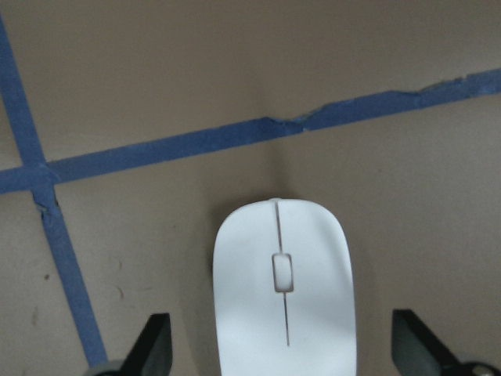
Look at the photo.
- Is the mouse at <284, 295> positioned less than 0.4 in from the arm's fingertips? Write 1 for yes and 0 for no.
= 0
